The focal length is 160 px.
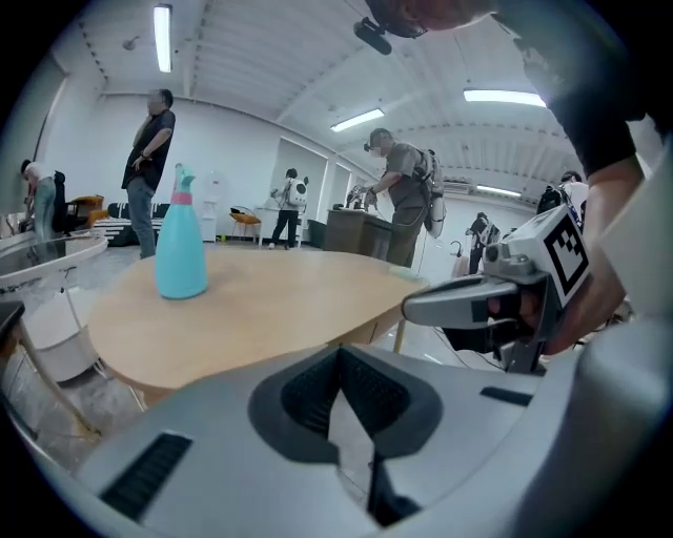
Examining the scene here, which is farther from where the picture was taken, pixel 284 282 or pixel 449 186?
pixel 449 186

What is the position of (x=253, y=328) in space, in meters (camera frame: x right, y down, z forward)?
(-0.093, 0.068, 0.159)

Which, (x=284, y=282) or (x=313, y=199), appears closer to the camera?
(x=284, y=282)

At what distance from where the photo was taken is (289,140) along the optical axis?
2876 mm

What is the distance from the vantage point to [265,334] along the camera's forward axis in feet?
0.51

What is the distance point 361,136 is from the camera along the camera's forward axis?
292.6 cm

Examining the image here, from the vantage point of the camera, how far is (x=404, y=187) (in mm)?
1158

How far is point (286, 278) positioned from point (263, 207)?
2.94m

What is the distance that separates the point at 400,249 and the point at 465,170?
3797 mm

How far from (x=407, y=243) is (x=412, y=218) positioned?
0.21m

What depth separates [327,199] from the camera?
4.05 meters

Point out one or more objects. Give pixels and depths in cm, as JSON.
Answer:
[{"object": "tabletop", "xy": [262, 304], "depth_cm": 21.2}]

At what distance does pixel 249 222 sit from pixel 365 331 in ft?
9.70

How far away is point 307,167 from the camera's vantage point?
345.1cm

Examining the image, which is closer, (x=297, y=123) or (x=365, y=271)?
(x=365, y=271)

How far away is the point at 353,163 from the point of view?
159.66 inches

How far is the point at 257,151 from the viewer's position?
2.54 metres

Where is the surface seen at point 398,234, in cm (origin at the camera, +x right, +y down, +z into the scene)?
(51.6, -28.0, 126.9)
